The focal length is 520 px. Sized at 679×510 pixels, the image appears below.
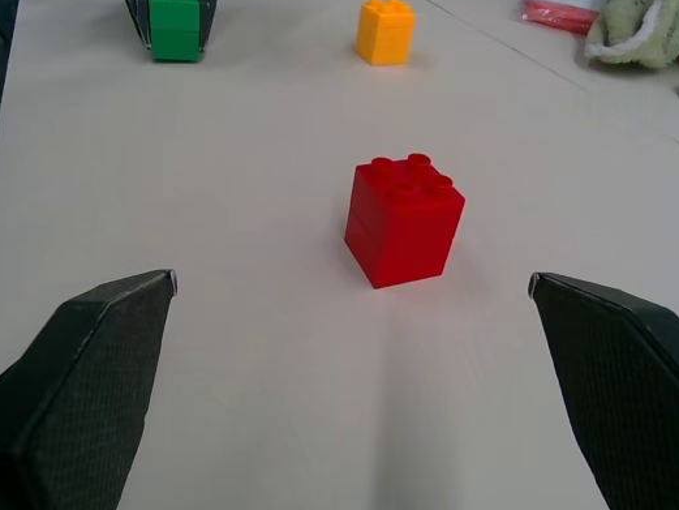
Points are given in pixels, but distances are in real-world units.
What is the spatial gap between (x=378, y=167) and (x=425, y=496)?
0.355ft

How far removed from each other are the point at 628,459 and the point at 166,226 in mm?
185

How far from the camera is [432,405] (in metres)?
0.16

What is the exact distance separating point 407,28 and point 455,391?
0.29 meters

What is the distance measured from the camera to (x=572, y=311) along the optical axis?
0.09 meters

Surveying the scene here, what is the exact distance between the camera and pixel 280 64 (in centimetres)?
35.6

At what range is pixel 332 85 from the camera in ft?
1.12

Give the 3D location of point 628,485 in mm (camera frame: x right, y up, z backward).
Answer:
(40, -32, -73)

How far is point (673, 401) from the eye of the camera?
2.54 inches

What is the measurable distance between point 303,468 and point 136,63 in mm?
292

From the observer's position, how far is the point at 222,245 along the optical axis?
0.21 m

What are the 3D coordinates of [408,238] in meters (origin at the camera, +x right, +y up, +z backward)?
(0.025, 0.006, -0.188)

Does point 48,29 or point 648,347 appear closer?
point 648,347

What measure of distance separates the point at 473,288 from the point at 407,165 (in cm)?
5.7

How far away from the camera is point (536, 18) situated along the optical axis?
52.4 centimetres

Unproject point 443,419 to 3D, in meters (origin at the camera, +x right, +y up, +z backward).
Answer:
(0.032, -0.050, -0.160)

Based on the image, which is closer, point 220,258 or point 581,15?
point 220,258

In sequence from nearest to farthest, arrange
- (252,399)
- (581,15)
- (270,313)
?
(252,399), (270,313), (581,15)

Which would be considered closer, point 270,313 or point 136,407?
point 136,407

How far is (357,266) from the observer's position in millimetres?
210

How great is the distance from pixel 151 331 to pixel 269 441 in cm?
7.0

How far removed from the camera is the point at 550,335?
0.10 m

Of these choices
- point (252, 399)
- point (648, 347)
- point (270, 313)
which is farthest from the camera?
point (270, 313)
